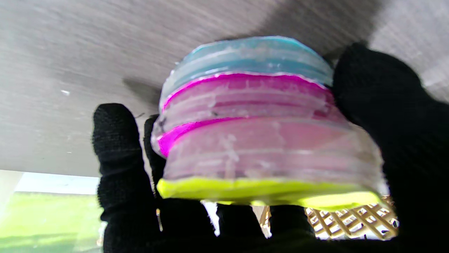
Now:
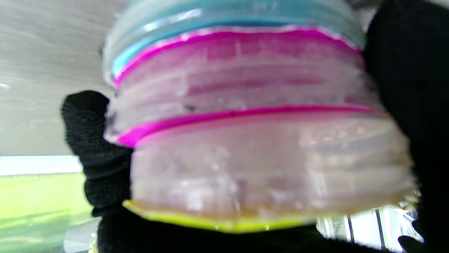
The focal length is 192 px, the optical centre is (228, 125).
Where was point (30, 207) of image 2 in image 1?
[39, 227]
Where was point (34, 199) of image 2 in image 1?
[45, 219]
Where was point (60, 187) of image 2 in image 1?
[72, 209]
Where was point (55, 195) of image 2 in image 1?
[65, 217]
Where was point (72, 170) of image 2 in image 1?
[86, 192]
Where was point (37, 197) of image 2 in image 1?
[47, 217]
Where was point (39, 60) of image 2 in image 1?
[106, 69]
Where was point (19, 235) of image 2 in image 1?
out of view
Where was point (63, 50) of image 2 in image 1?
[130, 60]
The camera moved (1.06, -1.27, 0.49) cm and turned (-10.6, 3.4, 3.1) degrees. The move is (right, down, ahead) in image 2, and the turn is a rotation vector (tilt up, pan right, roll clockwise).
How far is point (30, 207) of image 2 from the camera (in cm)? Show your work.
Match in image 1: (39, 227)
Lens distortion: small
Corrected for the turn = (39, 227) rotated by (10.6, -3.4, -3.1) degrees = (37, 199)
Shift in y = 199 − 207 = -8 px, too small to triangulate
Depth ≈ 37.9 cm
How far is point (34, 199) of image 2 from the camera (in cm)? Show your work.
Match in image 1: (45, 219)
Lens distortion: small
Corrected for the turn = (45, 219) rotated by (10.6, -3.4, -3.1) degrees = (42, 192)
Shift in x = 42 − 34 = 8 px, too small to triangulate
Depth ≈ 38.6 cm
